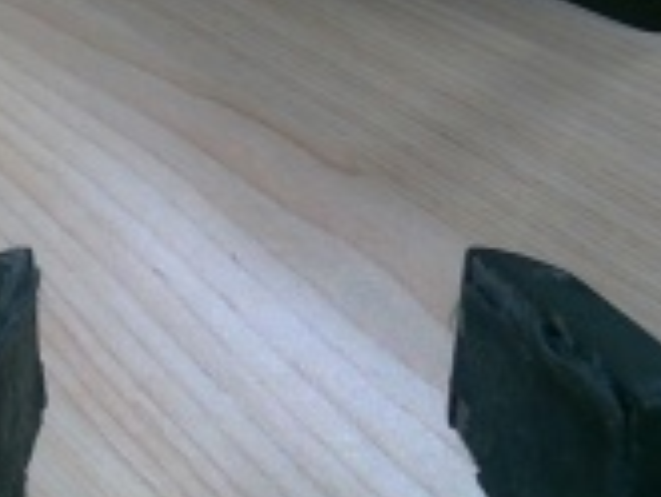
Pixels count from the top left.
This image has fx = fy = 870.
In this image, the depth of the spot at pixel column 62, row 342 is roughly 18.9 cm.
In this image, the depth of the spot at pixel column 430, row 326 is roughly 18.4 cm.
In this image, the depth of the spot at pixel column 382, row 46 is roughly 22.5 cm.
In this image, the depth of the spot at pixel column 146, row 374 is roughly 18.3 cm.
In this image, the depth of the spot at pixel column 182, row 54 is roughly 23.1 cm.
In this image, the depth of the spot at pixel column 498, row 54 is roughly 22.0 cm.
